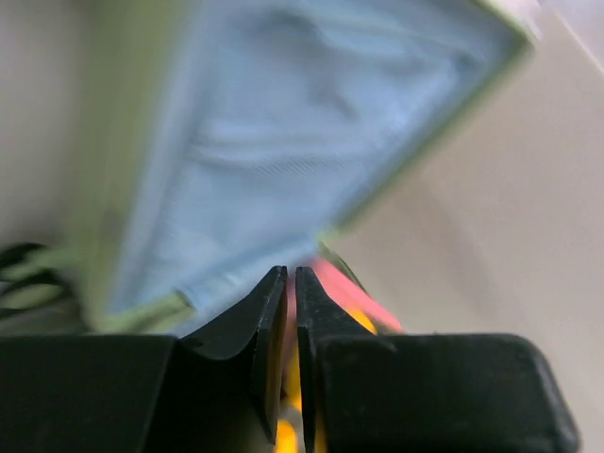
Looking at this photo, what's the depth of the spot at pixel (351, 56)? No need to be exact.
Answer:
28 cm
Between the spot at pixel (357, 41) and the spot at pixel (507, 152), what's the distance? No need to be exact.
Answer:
45 cm
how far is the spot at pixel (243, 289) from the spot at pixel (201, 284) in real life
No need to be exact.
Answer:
5 cm
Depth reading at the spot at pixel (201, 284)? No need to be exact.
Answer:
40 cm
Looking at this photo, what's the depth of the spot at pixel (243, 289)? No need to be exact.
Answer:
43 cm
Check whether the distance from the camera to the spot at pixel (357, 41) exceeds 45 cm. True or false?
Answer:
false
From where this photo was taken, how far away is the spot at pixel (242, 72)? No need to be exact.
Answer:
23 cm
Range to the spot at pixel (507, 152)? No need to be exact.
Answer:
61 cm
